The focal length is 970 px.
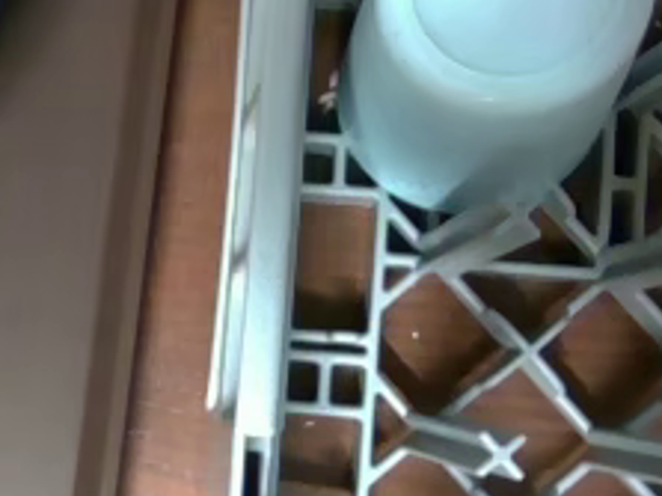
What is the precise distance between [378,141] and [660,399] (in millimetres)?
116

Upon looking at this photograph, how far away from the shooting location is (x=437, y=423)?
27.3 cm

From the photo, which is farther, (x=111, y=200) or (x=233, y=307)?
(x=111, y=200)

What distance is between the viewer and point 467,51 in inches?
8.75

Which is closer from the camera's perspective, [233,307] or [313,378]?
[233,307]

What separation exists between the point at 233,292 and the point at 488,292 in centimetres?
9.8

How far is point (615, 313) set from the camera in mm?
323

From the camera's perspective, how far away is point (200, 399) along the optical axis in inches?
11.98

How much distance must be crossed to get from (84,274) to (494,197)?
0.411 feet

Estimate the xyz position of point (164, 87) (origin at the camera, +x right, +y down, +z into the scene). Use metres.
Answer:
(-0.053, -0.051, 0.309)

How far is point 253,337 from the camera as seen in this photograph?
0.211 meters

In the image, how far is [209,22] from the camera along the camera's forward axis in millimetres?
318

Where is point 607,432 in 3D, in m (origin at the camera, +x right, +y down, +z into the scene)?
(0.077, 0.054, 0.298)

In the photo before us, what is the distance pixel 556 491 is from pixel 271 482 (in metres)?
0.120

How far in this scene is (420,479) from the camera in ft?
1.016

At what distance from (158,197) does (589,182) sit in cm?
12.9

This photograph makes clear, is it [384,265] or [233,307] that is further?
[384,265]

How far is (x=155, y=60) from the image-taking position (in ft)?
1.019

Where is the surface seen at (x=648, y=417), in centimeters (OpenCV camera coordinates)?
(9.0, 5.0, 30.5)

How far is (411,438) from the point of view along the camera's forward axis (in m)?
0.292

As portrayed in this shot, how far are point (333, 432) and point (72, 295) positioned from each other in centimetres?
9.3
